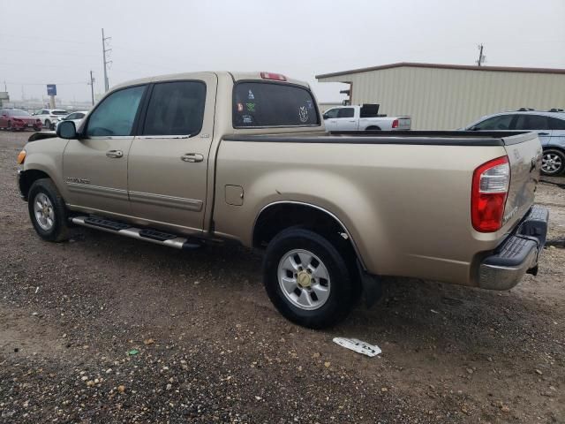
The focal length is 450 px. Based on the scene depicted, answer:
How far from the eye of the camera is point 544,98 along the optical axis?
19.4m

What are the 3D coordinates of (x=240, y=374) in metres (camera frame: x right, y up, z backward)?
(-0.26, -1.02, -2.82)

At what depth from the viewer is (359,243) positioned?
2918 mm

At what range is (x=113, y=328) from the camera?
3385 millimetres

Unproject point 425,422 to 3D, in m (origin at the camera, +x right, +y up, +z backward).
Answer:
(0.77, -1.14, -2.41)

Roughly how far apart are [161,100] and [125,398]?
8.70 feet

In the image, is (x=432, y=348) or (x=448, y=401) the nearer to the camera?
(x=448, y=401)

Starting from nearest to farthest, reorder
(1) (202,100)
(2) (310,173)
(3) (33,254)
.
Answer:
(2) (310,173), (1) (202,100), (3) (33,254)

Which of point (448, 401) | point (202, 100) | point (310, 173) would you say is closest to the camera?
point (448, 401)

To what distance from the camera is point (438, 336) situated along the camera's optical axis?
11.1 ft

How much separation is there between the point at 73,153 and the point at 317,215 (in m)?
2.99

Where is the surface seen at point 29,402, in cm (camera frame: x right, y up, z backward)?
(-142, -107, -251)

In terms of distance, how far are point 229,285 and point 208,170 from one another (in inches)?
47.9

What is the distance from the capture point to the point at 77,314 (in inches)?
142

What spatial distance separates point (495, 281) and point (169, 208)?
2.67m

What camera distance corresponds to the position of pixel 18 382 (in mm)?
2697

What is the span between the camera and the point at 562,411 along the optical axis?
2514 millimetres

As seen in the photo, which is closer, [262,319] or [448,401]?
[448,401]

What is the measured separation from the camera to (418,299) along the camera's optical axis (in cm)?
400

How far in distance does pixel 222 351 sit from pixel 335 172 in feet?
4.75

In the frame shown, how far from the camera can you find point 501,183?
2.50 m

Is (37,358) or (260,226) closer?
(37,358)

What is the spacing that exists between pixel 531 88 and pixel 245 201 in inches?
795
